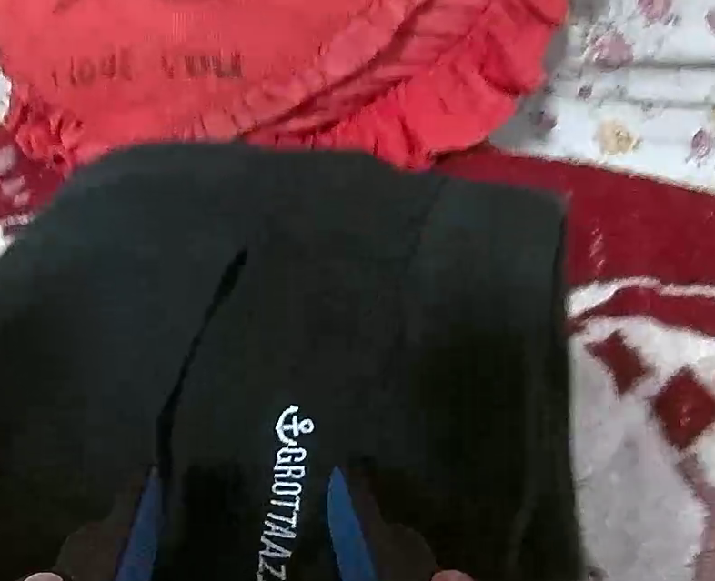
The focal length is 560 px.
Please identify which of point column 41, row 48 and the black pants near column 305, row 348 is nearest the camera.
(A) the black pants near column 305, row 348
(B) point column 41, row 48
A
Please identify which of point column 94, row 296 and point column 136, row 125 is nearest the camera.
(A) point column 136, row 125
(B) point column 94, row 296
B
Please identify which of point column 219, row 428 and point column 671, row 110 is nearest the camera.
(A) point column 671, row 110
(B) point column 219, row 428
B
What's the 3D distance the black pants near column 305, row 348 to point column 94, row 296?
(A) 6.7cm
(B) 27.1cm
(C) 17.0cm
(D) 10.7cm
A
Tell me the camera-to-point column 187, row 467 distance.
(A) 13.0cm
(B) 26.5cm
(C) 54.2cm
A
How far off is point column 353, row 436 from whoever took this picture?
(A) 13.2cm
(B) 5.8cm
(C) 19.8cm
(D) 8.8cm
A
